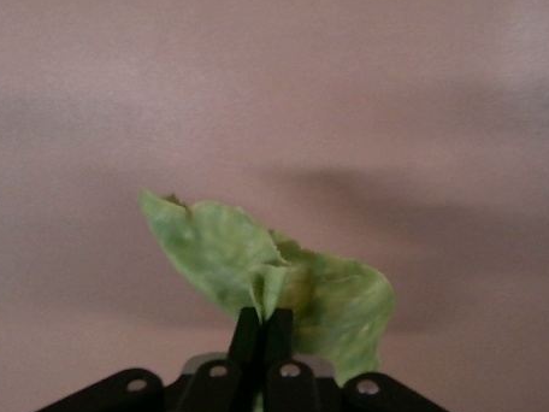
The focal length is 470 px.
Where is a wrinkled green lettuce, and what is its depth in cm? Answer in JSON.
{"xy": [241, 264], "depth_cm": 16.1}
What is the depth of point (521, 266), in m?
0.293
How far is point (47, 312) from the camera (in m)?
0.322
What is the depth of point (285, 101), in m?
0.288
